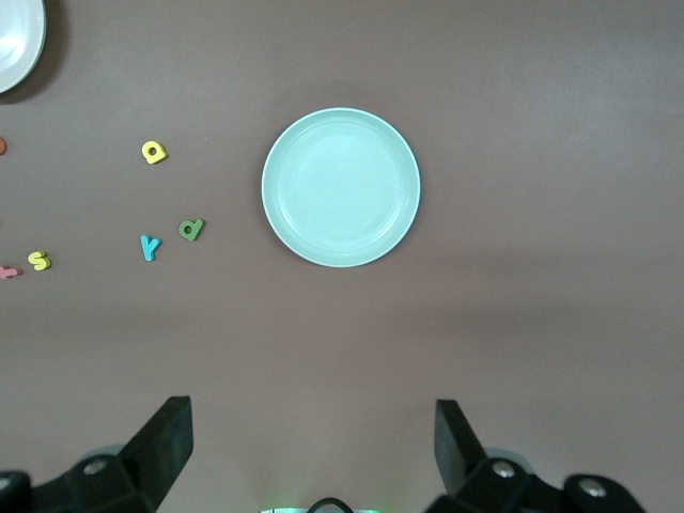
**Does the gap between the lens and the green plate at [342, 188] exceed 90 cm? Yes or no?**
no

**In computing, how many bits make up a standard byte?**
Eight bits

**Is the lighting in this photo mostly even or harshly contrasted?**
Mostly even and soft

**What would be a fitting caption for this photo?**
Tabletop with plates and colorful letters

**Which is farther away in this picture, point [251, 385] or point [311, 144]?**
point [251, 385]

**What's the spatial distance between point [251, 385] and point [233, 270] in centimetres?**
17.6

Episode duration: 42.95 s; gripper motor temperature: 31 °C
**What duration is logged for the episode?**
The episode's logged duration is 42.95 s.

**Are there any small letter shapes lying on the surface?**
Yes, several

